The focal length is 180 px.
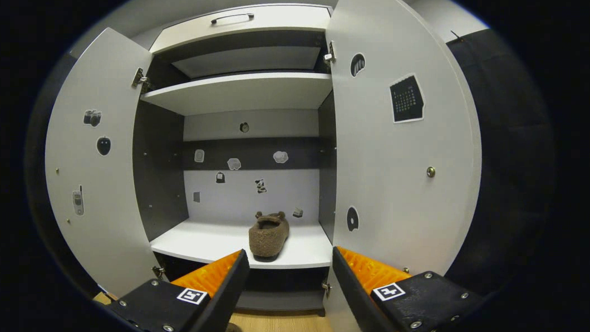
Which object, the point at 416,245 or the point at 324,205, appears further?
the point at 324,205

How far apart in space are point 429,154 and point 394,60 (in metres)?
0.106

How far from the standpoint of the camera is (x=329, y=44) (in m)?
0.309

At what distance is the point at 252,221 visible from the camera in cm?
61.1

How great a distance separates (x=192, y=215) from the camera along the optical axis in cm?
59.4

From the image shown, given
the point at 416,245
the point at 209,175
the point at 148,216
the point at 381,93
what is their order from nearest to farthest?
the point at 416,245
the point at 381,93
the point at 148,216
the point at 209,175

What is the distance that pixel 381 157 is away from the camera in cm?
17.7

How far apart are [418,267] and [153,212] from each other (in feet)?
1.953

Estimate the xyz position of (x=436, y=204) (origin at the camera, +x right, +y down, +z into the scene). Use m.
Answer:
(0.100, 0.030, 0.093)

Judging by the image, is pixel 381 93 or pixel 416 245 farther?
pixel 381 93

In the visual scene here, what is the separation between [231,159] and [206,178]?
0.421 ft

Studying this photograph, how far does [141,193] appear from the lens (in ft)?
1.114

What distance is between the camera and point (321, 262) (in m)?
0.345

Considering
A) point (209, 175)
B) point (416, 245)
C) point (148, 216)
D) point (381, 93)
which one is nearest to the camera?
point (416, 245)

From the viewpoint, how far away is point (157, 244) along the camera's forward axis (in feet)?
1.111

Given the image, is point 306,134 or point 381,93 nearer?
point 381,93

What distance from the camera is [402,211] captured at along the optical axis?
135mm

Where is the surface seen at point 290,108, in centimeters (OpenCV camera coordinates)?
(-1.3, -23.2, 60.1)

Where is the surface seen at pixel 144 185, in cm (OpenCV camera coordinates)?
(-41.0, 6.0, 35.7)

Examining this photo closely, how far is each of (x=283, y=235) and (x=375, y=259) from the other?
0.291 meters

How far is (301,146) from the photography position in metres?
0.621

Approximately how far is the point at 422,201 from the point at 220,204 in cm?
63.3

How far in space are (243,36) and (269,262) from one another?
64.4cm
